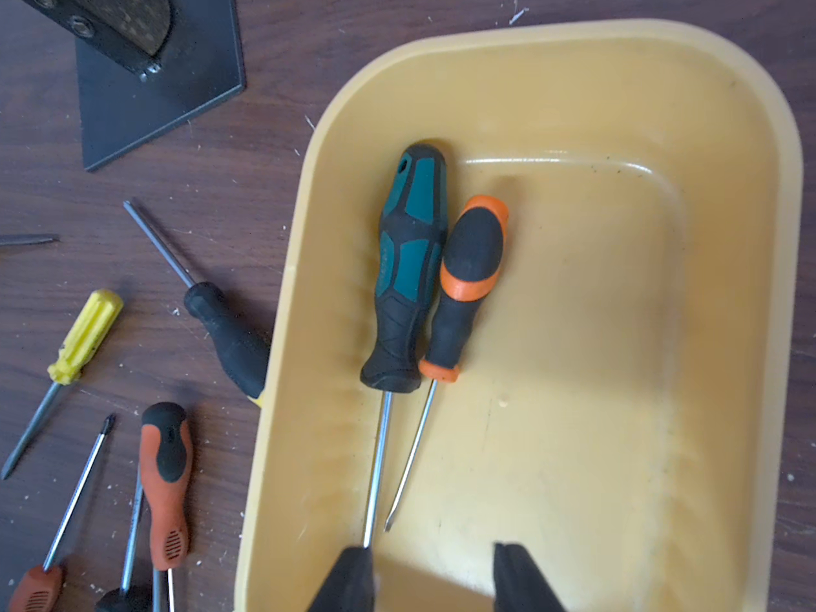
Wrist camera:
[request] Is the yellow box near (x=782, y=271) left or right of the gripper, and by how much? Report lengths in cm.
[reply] Right: 10.2 cm
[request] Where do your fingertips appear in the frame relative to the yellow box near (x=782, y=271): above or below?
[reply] Below
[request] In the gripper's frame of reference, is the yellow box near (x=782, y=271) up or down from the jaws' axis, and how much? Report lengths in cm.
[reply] Up: 4.6 cm
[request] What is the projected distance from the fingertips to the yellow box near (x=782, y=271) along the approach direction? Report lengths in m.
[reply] ~0.054 m
